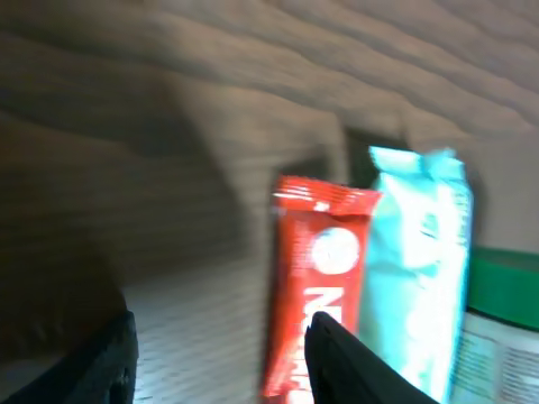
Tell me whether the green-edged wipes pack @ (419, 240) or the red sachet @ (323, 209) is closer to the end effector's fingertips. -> the red sachet
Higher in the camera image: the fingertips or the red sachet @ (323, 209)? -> the red sachet @ (323, 209)
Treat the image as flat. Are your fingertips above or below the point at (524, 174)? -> below
